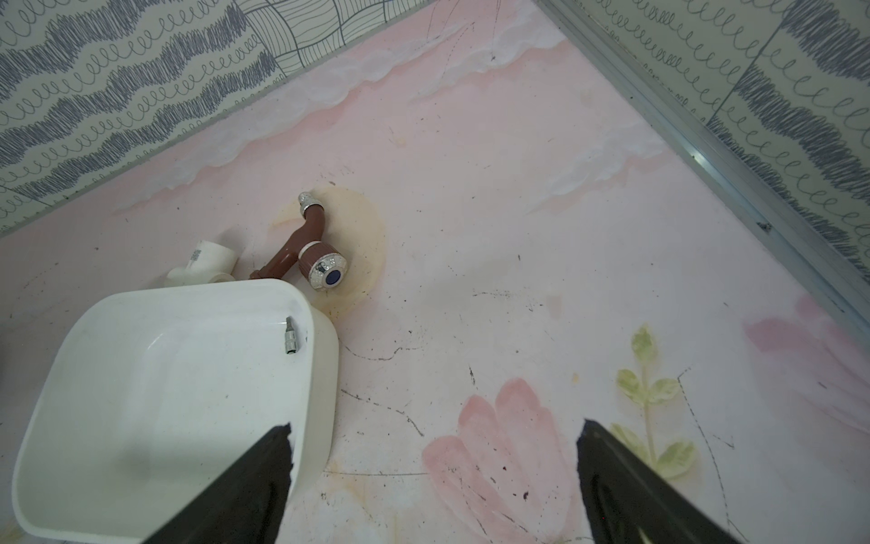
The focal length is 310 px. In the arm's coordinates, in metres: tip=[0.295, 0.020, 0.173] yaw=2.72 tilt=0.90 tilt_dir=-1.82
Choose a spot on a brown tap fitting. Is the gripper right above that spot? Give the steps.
Brown tap fitting: at (321, 261)
Where the gripper would land: (475, 422)
Gap right in the picture ≈ -0.126 m
Gap up in the picture ≈ 0.119 m
Picture right, in the arm's axes = (cos(yaw), sin(yaw)) = (cos(2.72), sin(2.72)) = (-0.912, 0.409)
Picture up, in the arm's axes = (-sin(yaw), cos(yaw)) = (-0.409, -0.912)
Move = gap right × picture right + gap up × picture up = -0.126 × (-0.912, 0.409) + 0.119 × (-0.409, -0.912) = (0.066, -0.160) m
Goal = tip + move = (0.295, 0.020) + (0.066, -0.160) = (0.361, -0.140) m
Distance to move = √(0.066² + (-0.160)²) = 0.173 m
Lined up (within 0.02 m)? 0.173 ≥ 0.02, so no
